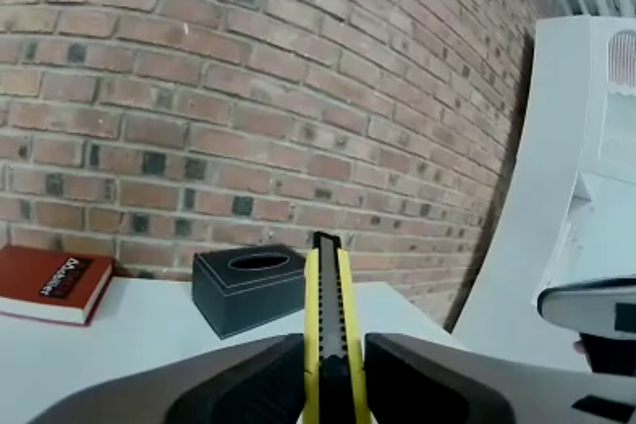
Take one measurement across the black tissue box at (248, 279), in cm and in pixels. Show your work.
Actual span ≈ 14.1 cm
Endpoints: (244, 246), (255, 327)
Span in the image = √((255 − 244)² + (327 − 246)²) = 82 px
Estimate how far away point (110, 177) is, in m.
0.343
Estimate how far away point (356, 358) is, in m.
0.102
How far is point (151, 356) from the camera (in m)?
0.256
